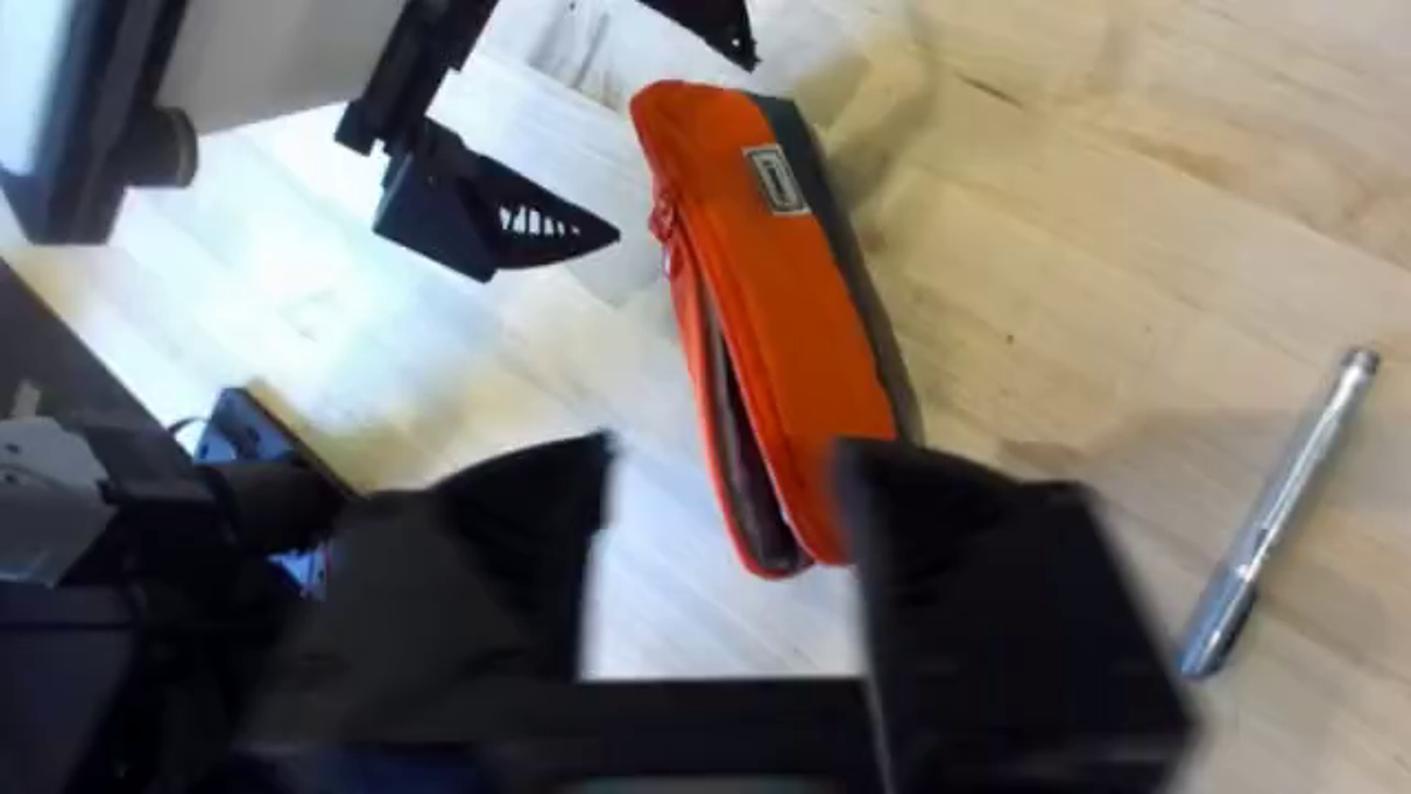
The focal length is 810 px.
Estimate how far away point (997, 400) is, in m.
0.360
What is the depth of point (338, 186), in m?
0.535
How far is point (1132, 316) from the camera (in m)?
0.339
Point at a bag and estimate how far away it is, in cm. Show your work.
Position in the image: (772, 287)
Opposite edges: (725, 90), (839, 564)
Span in pixels = sqrt((839 - 725)^2 + (564 - 90)^2) = 488 px
Actual span ≈ 21.3 cm
Distance from the camera = focal length * actual span / span in pixels = 810 * 21.3 / 488 = 35.4 cm
